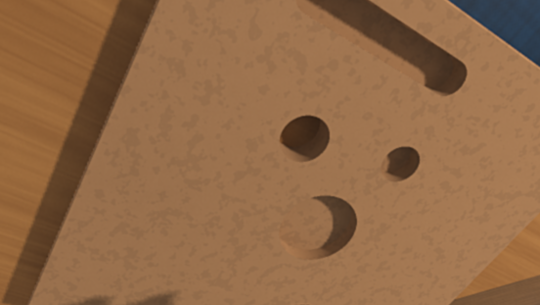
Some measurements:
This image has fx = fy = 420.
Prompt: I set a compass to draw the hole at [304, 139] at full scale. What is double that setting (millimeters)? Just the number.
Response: 14

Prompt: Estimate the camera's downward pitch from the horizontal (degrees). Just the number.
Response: 60

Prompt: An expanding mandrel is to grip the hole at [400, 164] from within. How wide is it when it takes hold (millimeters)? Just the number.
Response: 11

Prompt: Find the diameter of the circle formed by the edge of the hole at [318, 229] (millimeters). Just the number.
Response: 24

